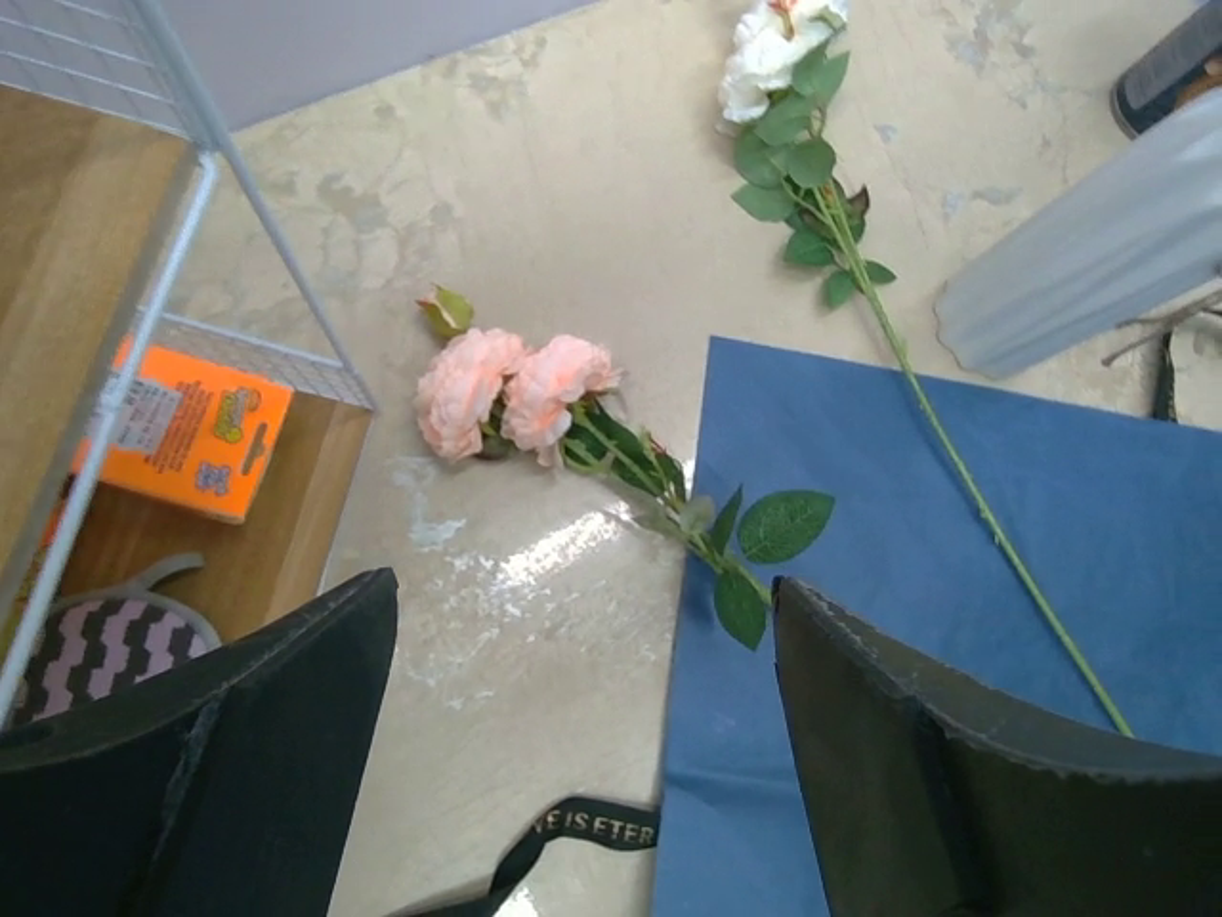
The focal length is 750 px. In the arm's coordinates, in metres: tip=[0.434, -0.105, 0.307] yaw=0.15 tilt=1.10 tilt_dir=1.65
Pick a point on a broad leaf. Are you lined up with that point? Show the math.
Broad leaf: pixel (787, 520)
Spot straight below the gripper: (536, 631)
Gap right in the image ≈ 0.121 m
Gap up in the image ≈ 0.051 m
Image right, in the arm's axes = (cos(yaw), sin(yaw)) = (cos(0.15), sin(0.15)) = (0.989, 0.149)
Image up, in the arm's axes = (-sin(yaw), cos(yaw)) = (-0.149, 0.989)
Move = gap right · image right + gap up · image up = 0.121 · (0.989, 0.149) + 0.051 · (-0.149, 0.989) = (0.112, 0.068) m
Goal = tip + move = (0.434, -0.105) + (0.112, 0.068) = (0.546, -0.037) m
Distance to move = √(0.112² + 0.068²) = 0.131 m
Lined up (within 0.02 m)? 0.131 ≥ 0.02, so no
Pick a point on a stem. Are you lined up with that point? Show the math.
Stem: pixel (829, 211)
Spot straight below the gripper: (536, 631)
Gap right in the image ≈ 0.186 m
Gap up in the image ≈ 0.273 m
Image right, in the arm's axes = (cos(yaw), sin(yaw)) = (cos(0.15), sin(0.15)) = (0.989, 0.149)
Image up, in the arm's axes = (-sin(yaw), cos(yaw)) = (-0.149, 0.989)
Move = gap right · image right + gap up · image up = 0.186 · (0.989, 0.149) + 0.273 · (-0.149, 0.989) = (0.143, 0.298) m
Goal = tip + move = (0.434, -0.105) + (0.143, 0.298) = (0.577, 0.193) m
Distance to move = √(0.143² + 0.298²) = 0.331 m
Lined up (within 0.02 m)? 0.331 ≥ 0.02, so no
